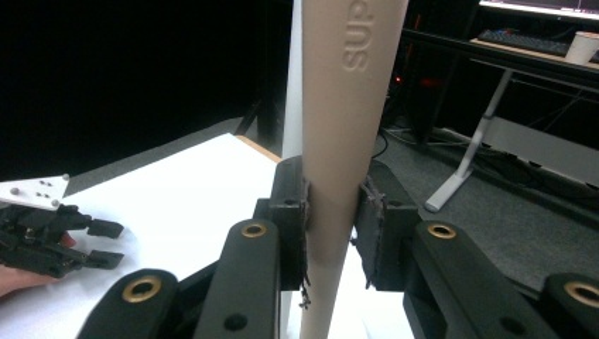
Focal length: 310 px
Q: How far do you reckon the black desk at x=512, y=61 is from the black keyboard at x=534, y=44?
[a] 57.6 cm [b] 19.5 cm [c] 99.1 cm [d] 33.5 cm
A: [d] 33.5 cm
